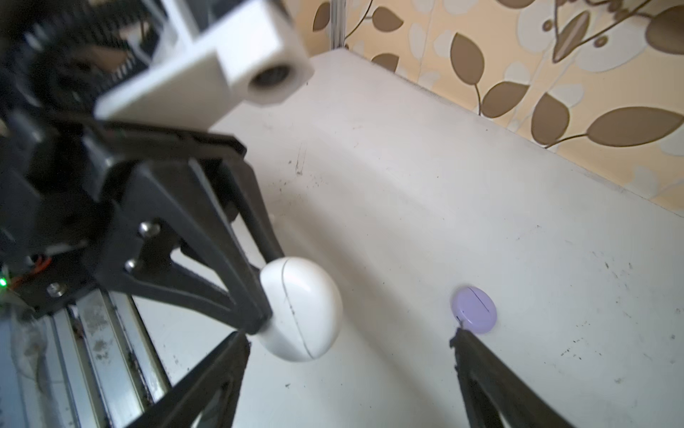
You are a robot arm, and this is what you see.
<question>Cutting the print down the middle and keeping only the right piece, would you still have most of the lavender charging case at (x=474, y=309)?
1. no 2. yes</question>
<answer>2.</answer>
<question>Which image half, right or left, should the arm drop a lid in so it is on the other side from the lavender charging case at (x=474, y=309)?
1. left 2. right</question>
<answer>1.</answer>
